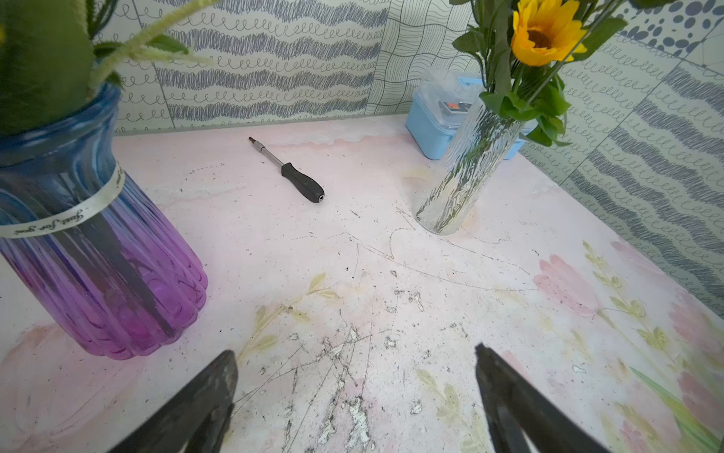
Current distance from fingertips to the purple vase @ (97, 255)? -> 17.7 centimetres
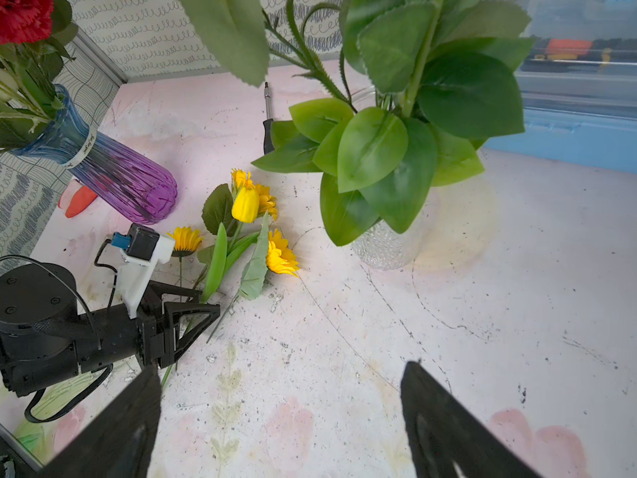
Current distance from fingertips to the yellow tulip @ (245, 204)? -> 29.3 centimetres
